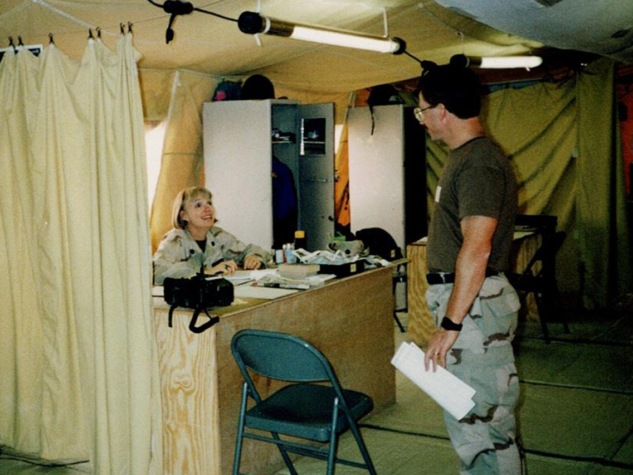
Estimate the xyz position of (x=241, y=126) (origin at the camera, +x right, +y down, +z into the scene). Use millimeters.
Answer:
(-660, -973, 6181)

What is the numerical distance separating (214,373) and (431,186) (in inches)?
224

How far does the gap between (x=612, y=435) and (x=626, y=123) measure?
8896 millimetres

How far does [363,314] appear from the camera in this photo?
4.13 m

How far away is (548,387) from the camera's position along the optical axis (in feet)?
15.4

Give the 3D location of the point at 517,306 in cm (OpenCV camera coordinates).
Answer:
(75, 26, 264)

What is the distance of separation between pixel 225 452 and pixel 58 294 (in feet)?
3.67

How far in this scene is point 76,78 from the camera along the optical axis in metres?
3.29

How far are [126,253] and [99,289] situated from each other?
0.20 meters

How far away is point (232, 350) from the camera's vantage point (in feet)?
9.45

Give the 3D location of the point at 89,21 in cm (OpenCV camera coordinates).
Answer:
(-125, -119, 387)

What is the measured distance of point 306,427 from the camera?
266 centimetres

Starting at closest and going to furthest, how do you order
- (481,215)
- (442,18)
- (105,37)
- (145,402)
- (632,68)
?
(481,215) → (145,402) → (105,37) → (442,18) → (632,68)

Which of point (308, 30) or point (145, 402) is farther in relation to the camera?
point (308, 30)

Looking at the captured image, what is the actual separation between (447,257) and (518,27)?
0.84 metres

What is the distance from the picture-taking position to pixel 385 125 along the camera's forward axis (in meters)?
7.42

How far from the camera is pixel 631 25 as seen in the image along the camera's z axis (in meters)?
2.53

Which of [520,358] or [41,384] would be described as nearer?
[41,384]

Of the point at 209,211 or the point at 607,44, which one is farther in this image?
the point at 209,211

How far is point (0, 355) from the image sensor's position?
3641mm

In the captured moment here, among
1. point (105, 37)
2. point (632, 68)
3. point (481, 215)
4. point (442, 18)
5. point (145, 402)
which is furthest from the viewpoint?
point (632, 68)

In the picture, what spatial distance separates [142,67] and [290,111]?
182cm

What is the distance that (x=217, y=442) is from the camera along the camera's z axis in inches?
122
